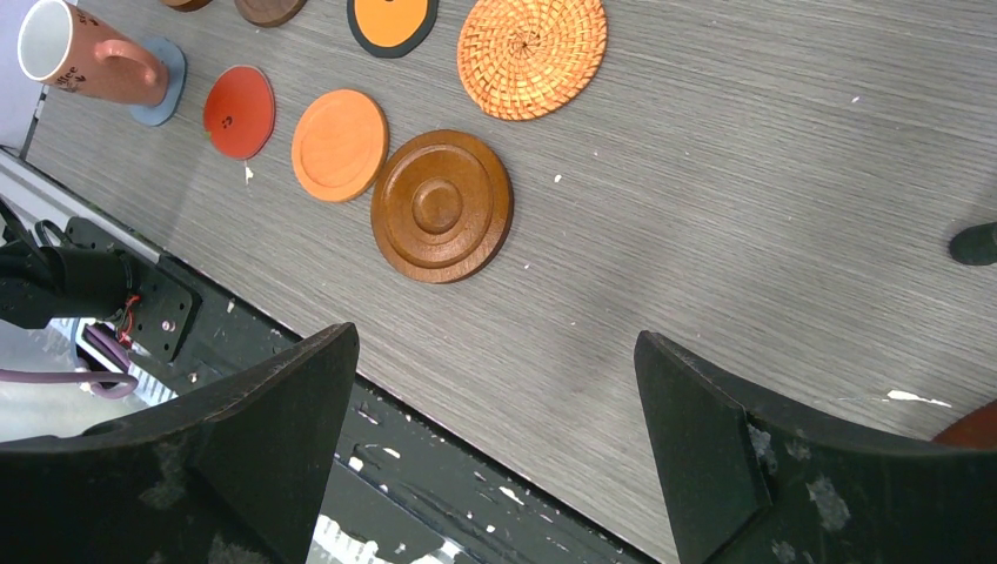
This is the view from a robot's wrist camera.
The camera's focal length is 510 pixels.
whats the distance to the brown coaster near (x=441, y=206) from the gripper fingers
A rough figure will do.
~0.23 m
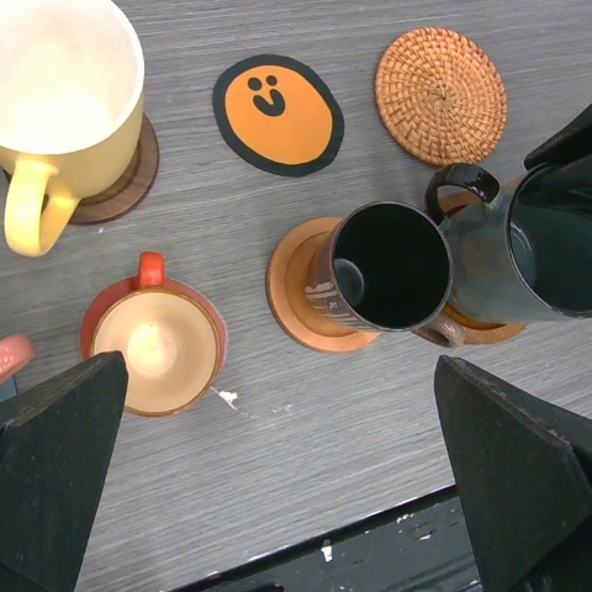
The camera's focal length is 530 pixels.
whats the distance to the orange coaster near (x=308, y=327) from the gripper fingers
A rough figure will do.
~0.19 m
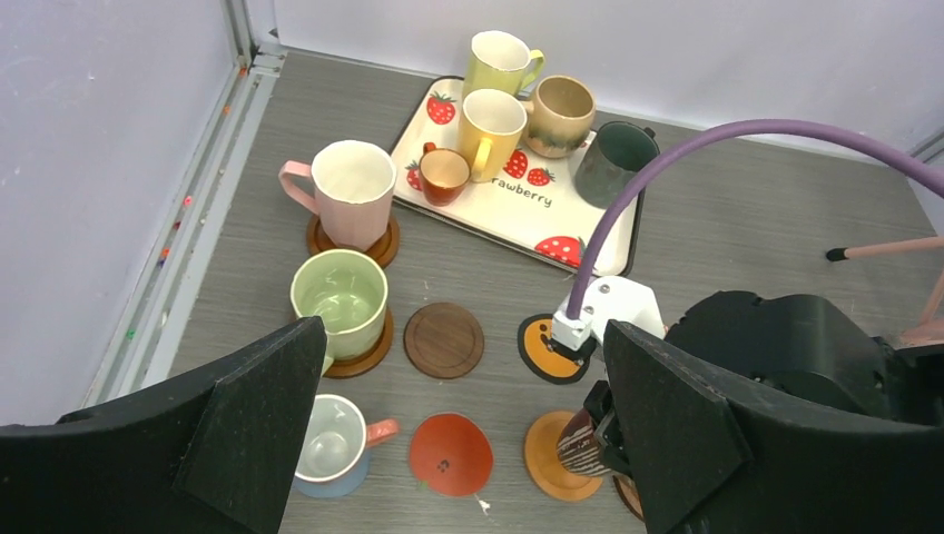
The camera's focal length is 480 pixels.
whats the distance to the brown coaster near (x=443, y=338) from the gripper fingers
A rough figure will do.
~0.39 m
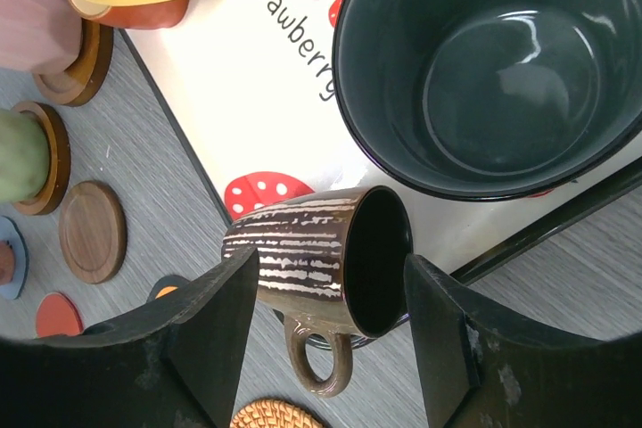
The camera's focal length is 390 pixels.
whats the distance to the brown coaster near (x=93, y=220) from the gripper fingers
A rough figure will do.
~0.27 m
